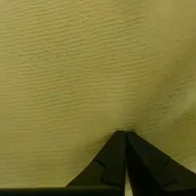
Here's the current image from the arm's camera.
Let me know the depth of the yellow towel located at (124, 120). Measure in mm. ~106mm
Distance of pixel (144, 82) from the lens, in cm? ~10.1cm
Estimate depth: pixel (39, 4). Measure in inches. ~4.2in
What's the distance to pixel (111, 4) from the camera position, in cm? ~10.0cm
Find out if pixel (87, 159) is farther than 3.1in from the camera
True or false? True
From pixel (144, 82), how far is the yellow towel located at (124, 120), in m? ~0.021m
